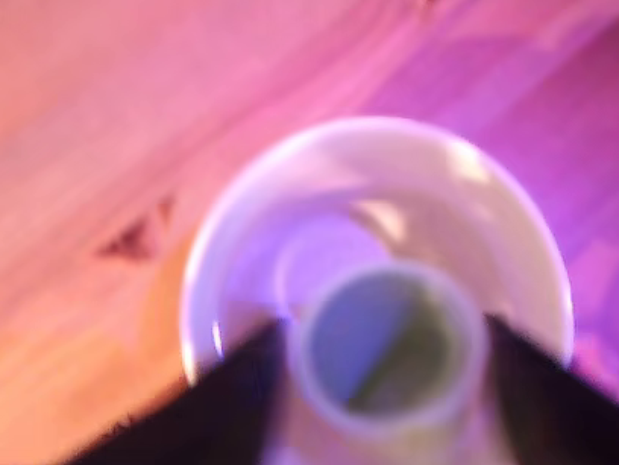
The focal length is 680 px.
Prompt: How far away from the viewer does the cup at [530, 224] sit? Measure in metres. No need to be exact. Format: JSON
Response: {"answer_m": 0.15}

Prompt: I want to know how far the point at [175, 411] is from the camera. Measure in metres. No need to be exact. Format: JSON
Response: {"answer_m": 0.10}

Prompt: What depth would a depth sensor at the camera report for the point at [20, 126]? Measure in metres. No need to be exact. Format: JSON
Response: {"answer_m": 0.22}

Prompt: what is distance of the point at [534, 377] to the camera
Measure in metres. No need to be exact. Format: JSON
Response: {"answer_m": 0.10}

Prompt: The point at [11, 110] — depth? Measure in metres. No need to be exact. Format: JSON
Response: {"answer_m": 0.23}

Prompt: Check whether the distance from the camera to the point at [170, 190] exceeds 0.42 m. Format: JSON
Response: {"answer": false}

